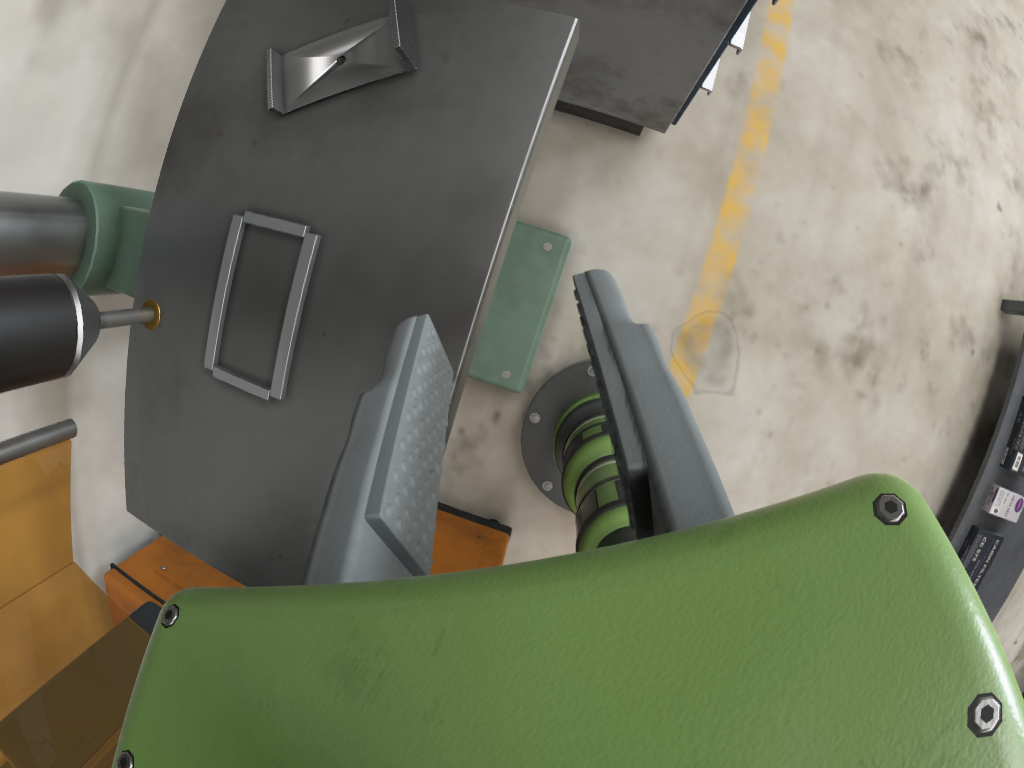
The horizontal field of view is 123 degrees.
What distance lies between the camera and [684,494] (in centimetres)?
6.2

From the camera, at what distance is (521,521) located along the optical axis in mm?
1291

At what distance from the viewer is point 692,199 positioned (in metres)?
1.08

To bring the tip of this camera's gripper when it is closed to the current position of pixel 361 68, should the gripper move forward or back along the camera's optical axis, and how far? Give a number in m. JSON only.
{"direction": "forward", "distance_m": 0.104}

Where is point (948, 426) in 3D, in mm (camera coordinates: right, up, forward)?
(1422, -138, 1088)

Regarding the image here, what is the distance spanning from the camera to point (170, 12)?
392mm

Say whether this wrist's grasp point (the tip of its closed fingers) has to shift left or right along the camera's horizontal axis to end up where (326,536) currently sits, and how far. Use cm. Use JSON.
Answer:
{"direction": "left", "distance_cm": 3.1}

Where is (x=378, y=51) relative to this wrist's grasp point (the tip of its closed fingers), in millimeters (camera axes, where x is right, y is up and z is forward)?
(-84, 189, 101)

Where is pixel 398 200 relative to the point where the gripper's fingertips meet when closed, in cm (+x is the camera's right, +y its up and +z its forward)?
(-6.7, 8.7, 12.2)

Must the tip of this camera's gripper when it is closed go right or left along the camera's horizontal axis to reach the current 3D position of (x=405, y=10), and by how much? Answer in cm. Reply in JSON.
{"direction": "left", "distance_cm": 6.6}

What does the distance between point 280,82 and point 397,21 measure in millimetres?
100

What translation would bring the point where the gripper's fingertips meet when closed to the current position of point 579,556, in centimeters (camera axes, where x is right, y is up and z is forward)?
(0.8, -4.2, -9.6)

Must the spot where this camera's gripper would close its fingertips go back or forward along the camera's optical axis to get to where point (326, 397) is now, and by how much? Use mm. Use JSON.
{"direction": "forward", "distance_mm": 151}

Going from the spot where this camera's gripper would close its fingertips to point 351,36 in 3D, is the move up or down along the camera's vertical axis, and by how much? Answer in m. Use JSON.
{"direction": "up", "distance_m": 0.206}

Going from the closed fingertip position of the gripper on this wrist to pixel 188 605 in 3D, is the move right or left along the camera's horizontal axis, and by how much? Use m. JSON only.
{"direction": "left", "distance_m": 0.046}

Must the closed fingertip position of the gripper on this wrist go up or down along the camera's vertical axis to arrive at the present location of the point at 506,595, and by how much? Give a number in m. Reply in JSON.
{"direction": "down", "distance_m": 0.045}

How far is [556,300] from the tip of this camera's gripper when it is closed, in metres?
1.05

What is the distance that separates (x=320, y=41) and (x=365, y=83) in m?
0.06

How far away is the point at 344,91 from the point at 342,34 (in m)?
0.05

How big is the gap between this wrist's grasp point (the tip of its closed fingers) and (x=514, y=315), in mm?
984
